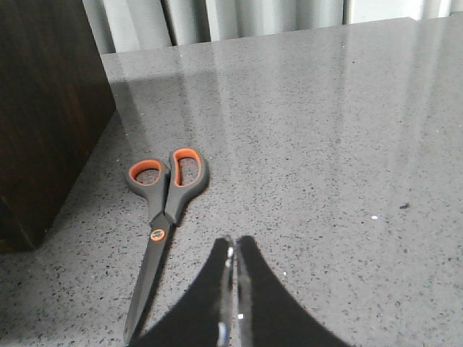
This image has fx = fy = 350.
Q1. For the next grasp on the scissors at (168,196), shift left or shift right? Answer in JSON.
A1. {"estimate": "left"}

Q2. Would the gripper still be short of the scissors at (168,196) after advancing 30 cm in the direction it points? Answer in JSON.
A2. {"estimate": false}

